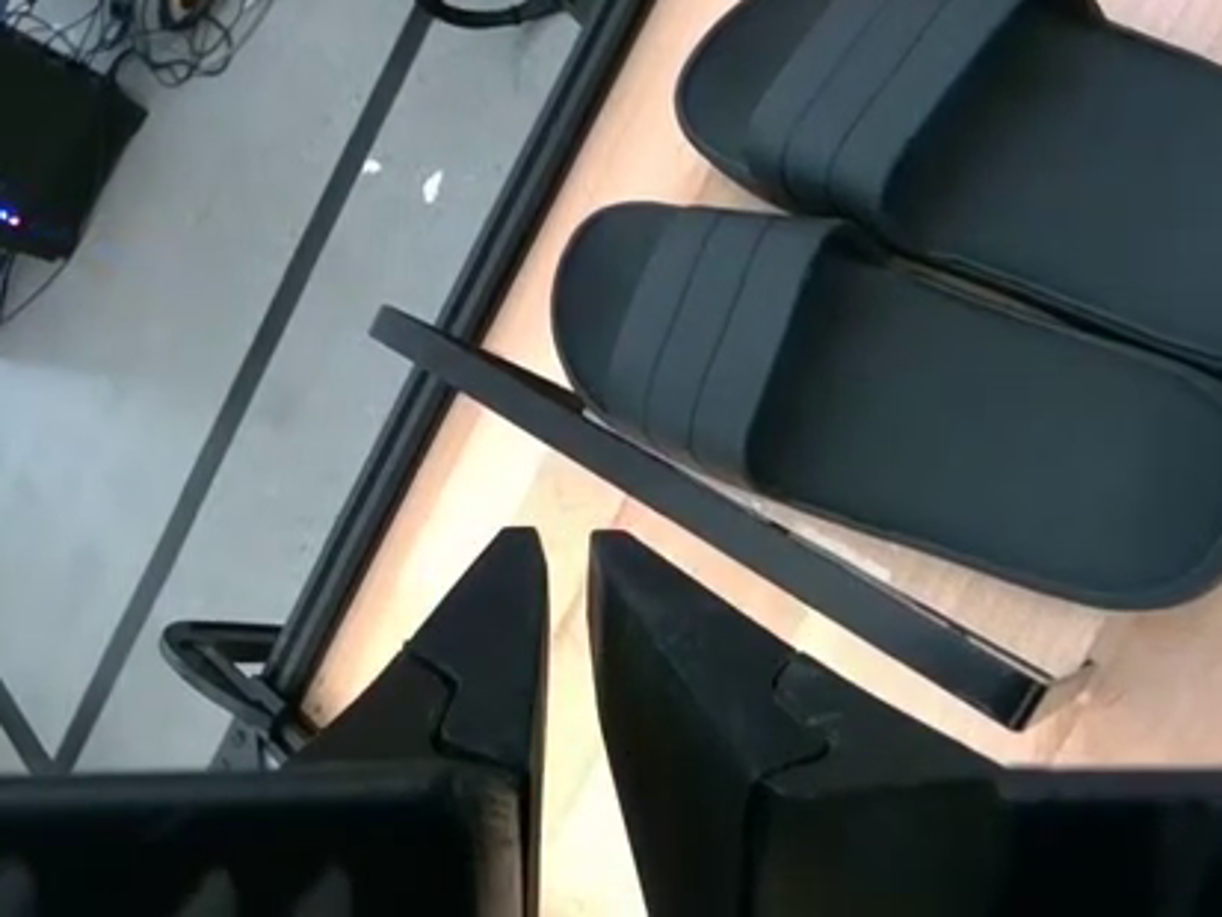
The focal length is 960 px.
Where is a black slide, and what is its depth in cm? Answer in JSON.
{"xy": [921, 99], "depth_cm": 28.6}
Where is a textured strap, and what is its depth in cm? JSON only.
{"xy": [895, 42], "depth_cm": 30.1}
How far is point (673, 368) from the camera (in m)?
0.325
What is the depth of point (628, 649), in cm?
8.4
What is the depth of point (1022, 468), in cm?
28.2
